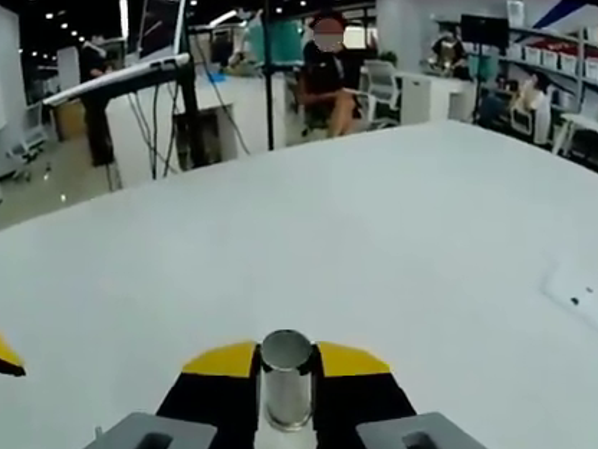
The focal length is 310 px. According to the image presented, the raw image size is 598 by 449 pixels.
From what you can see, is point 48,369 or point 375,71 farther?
point 375,71

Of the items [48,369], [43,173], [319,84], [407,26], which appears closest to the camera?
[48,369]

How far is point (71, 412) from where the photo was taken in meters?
0.117

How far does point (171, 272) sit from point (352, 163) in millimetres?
320

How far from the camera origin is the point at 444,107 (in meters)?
2.950

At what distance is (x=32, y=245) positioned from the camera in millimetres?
260

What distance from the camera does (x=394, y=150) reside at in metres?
0.519

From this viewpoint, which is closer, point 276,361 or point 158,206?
point 276,361

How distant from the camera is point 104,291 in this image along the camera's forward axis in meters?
0.212

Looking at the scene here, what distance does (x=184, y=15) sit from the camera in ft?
1.288

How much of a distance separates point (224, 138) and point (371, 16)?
4539 millimetres

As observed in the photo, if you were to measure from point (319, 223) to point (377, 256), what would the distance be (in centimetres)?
7.3

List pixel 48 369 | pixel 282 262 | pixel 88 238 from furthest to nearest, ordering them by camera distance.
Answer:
pixel 88 238, pixel 282 262, pixel 48 369

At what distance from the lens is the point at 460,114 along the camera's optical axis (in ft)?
10.421

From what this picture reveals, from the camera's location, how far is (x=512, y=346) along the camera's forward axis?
0.534 feet

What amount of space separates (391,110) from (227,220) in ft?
11.310

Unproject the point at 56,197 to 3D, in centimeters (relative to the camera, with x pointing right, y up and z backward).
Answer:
(-212.9, 20.9, -206.4)

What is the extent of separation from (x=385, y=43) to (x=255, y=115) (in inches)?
162.22

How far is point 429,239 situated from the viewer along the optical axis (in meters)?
0.278

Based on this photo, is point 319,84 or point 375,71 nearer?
point 319,84

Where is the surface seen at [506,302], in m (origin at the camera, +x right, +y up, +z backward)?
(0.168, -0.064, -0.198)

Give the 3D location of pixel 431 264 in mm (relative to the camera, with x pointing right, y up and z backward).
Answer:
(116, -35, -247)

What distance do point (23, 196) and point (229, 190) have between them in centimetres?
319.0
